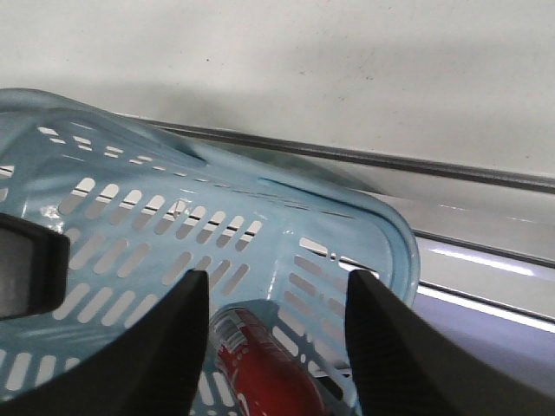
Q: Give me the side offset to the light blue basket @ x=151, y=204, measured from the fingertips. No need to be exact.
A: 96 mm left.
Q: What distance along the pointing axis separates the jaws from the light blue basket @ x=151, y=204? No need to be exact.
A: 209 mm.
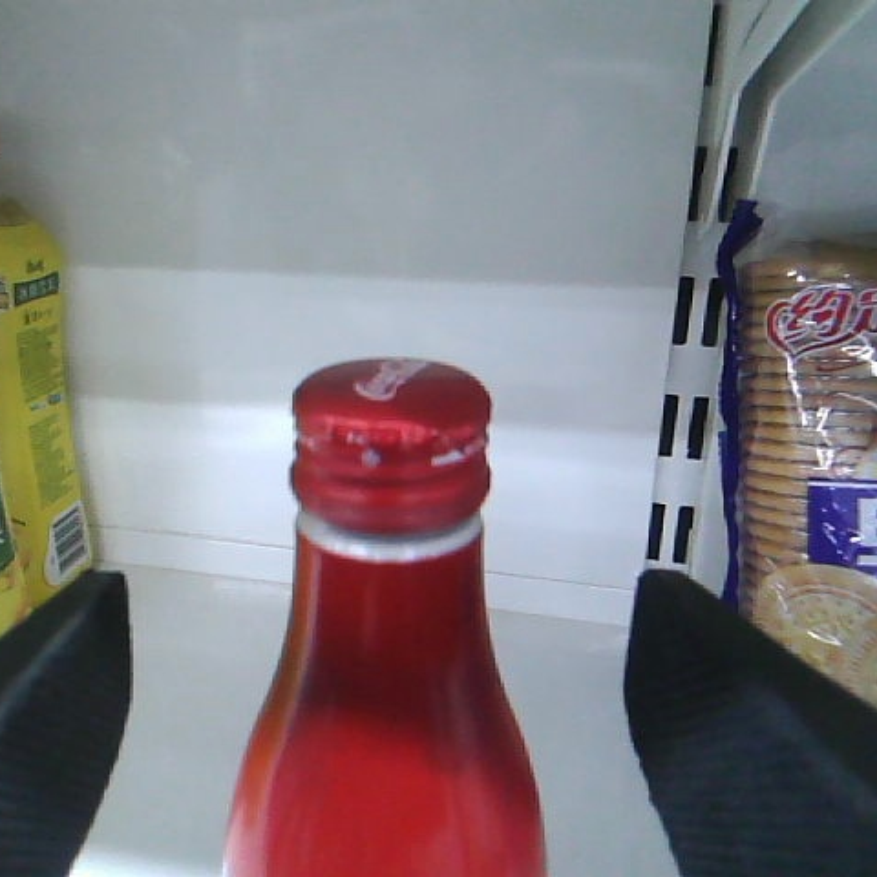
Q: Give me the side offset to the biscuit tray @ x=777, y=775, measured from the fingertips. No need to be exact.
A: 35 mm right.
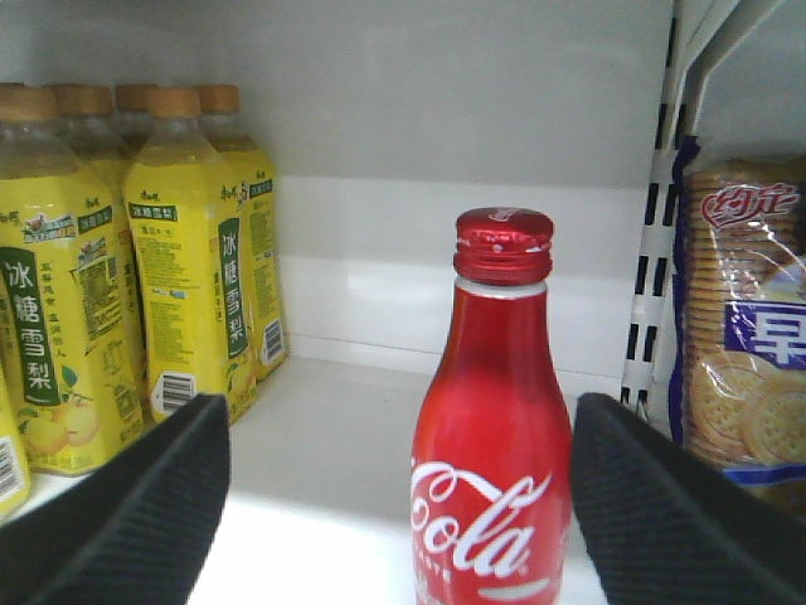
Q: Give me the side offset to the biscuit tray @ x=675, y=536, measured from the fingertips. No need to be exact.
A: 35 mm right.
